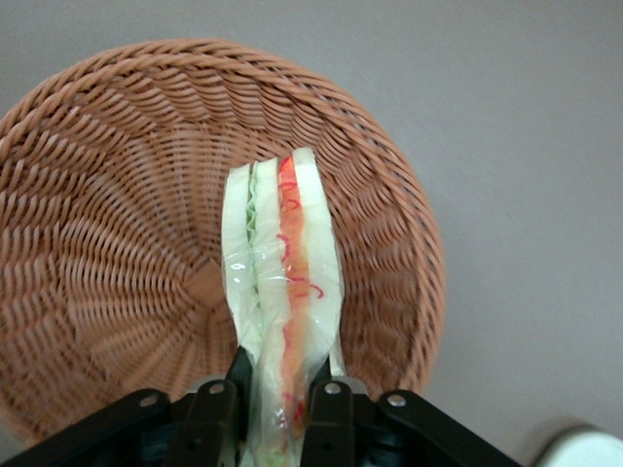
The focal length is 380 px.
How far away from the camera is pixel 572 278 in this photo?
0.280 meters

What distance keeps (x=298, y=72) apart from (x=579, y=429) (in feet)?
1.111

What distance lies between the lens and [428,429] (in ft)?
0.317

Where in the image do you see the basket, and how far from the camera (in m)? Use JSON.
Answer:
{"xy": [117, 243], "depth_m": 0.257}

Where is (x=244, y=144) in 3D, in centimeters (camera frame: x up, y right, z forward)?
(6.2, -4.6, 24.9)

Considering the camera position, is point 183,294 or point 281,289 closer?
point 281,289

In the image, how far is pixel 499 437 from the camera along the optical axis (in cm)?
29.7

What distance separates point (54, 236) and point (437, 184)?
0.879 ft

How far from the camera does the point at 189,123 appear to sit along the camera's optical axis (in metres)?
0.248

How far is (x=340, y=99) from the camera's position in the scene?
0.204 metres

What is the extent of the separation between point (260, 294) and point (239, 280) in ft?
0.035

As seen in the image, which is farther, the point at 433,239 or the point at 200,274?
the point at 200,274

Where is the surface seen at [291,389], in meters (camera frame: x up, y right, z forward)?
(-0.052, -0.008, 0.130)

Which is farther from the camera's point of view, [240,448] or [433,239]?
[433,239]

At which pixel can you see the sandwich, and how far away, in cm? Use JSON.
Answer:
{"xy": [282, 282], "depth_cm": 14.5}

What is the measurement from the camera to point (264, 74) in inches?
7.92

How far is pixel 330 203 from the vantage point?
252 mm

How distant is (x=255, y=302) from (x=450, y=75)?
21.1cm

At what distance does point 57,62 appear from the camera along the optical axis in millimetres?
251
